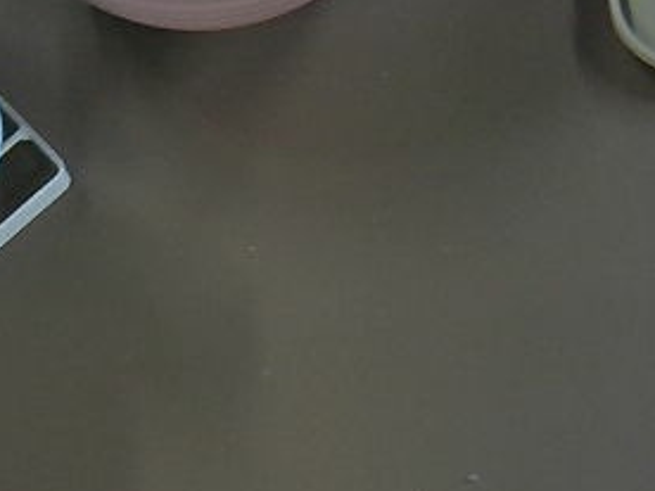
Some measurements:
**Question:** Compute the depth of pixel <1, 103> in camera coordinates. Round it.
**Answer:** About 46 cm from the camera.

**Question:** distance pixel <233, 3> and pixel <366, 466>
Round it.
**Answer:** About 18 cm.

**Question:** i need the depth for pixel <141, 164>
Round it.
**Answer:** 46 cm, roughly.

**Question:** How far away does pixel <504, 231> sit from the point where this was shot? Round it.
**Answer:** I'd say 46 cm.

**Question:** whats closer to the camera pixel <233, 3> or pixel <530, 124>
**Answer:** I'd say pixel <233, 3>.

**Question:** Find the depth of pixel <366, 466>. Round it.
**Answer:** Roughly 43 cm.

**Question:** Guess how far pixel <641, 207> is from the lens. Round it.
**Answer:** 46 cm.

